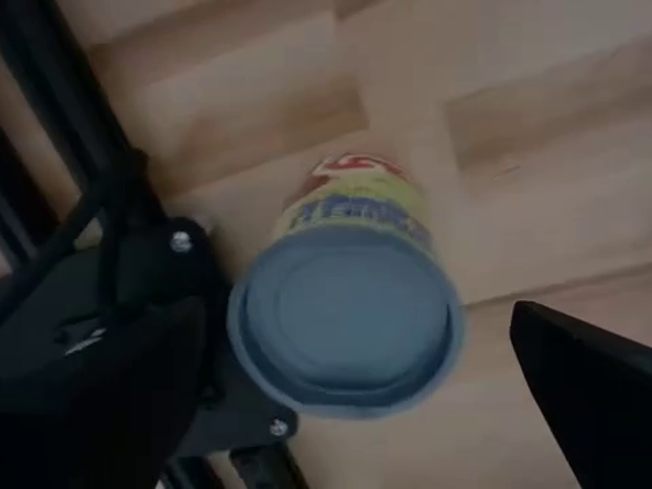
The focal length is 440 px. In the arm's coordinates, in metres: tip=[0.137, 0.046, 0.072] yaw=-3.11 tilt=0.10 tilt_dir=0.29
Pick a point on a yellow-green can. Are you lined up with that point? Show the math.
Yellow-green can: at (347, 319)
Where the gripper would land: (370, 297)
Gap right in the picture ≈ -0.006 m
Gap up in the picture ≈ -0.007 m
Picture right, in the arm's axes = (cos(yaw), sin(yaw)) = (cos(-3.11), sin(-3.11)) = (-1.000, -0.032)
Picture up, in the arm's axes = (-sin(yaw), cos(yaw)) = (0.032, -1.000)
Move = gap right · picture right + gap up · picture up = -0.006 · (-1.000, -0.032) + (-0.007) · (0.032, -1.000) = (0.006, 0.007) m
Target = tip + move = (0.137, 0.046) + (0.006, 0.007) = (0.143, 0.053) m
Distance to move = √(0.006² + 0.007²) = 0.009 m
Lined up (within 0.02 m)? 0.009 < 0.02, so yes
